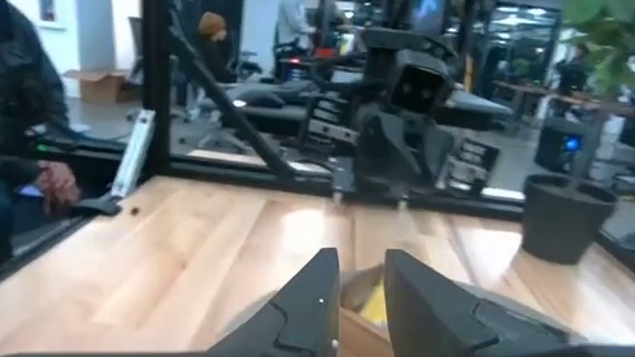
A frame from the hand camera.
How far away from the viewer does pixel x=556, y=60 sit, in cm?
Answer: 482.5
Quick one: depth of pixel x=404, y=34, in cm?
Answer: 43.0
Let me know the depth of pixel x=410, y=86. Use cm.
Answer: 38.2
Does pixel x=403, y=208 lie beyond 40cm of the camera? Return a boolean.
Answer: True
